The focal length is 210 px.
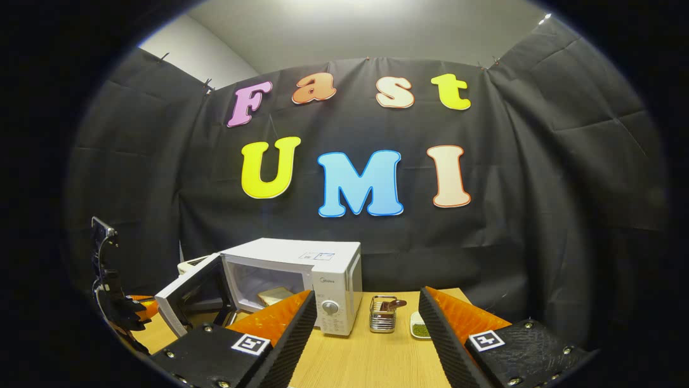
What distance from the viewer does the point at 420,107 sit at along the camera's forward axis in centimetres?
85.3

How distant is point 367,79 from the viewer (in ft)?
3.046

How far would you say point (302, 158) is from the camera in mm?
901

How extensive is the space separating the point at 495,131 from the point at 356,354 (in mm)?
1124

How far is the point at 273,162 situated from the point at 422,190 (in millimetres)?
694

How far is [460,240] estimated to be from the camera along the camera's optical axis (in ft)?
2.357

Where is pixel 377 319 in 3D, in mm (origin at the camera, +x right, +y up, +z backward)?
(78, -375, -439)

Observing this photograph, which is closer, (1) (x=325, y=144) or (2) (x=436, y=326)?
(2) (x=436, y=326)

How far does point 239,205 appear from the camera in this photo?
0.910m

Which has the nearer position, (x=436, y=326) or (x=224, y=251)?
(x=436, y=326)

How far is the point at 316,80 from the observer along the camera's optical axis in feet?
3.167

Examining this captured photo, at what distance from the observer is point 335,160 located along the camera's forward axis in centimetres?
87.7

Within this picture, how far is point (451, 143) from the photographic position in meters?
0.797

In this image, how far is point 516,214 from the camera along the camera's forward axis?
0.636 meters

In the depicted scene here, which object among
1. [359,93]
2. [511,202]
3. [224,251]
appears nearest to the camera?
[224,251]

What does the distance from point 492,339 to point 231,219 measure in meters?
1.071

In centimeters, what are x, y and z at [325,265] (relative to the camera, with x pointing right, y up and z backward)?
(-4.8, -19.5, -46.1)

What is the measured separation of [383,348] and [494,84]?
141.9 cm

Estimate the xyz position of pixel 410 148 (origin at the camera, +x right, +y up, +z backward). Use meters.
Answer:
(0.284, 0.230, -0.831)

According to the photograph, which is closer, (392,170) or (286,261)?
(286,261)

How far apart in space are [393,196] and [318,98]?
2.222 feet

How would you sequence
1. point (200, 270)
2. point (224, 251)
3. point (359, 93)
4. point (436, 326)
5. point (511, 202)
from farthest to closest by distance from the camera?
1. point (359, 93)
2. point (511, 202)
3. point (224, 251)
4. point (200, 270)
5. point (436, 326)

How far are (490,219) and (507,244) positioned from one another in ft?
0.508
